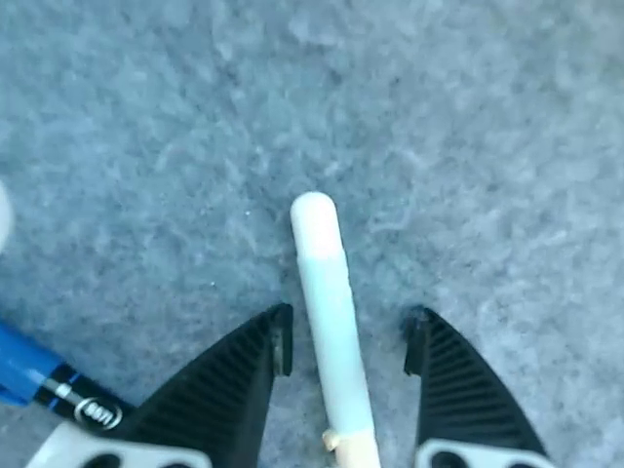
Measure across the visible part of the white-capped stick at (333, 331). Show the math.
Real span ≈ 1.2 cm
Endpoints: (312, 334), (357, 328)
Apparent span = sqrt((357 - 312)^2 + (334 - 328)^2) = 45 px
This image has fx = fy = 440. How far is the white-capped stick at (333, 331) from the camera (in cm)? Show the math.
Distance from the camera = focal length * real span / apparent span = 440 * 1.2 / 45 = 11.7 cm
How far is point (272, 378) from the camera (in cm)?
11.3
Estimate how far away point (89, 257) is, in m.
0.114
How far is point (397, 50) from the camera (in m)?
0.101
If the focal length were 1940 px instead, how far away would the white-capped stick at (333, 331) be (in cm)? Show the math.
Distance from the camera = focal length * real span / apparent span = 1940 * 1.2 / 45 = 51.7 cm
